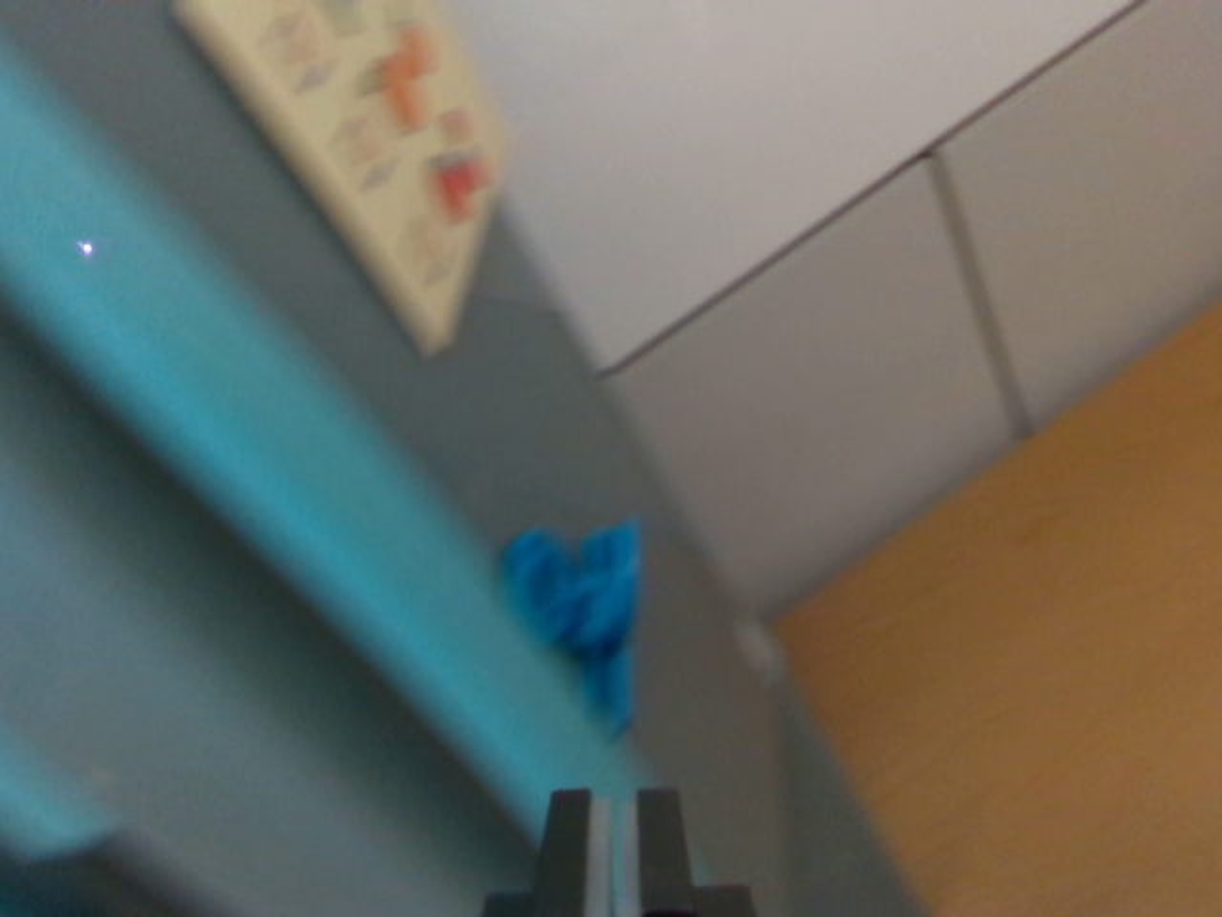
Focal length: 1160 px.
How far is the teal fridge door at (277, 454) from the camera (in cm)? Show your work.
True size ≈ 2.3 cm
Endpoints: (220, 511), (340, 393)
Size in pixels = √((340 − 220)² + (511 − 393)²) = 168 px
Depth = focal length × true size ÷ size in pixels = 1160 × 2.3 ÷ 168 = 15.9 cm
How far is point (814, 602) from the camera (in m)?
0.636
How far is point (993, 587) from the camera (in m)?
0.588
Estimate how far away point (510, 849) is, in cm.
21.7
